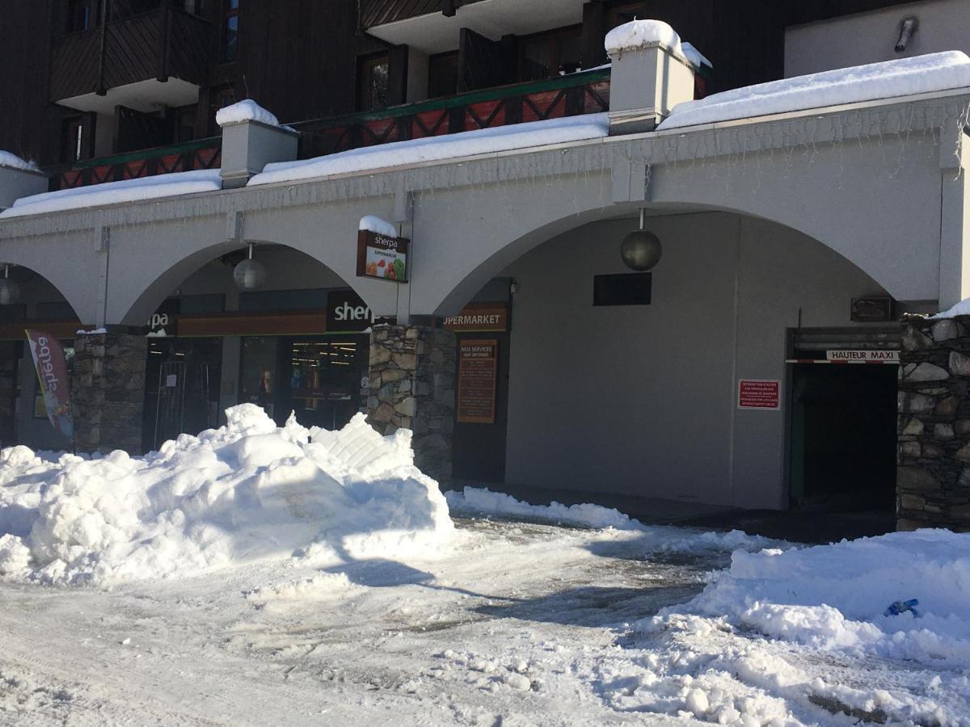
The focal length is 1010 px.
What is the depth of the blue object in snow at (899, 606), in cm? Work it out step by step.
Edges: (884, 611), (918, 611)
Physical size ≈ 20.9 cm
Size in pixels = 918 − 884 = 34 px
Depth = focal length × physical size / size in pixels = 1010 × 20.9 / 34 = 620.9 cm
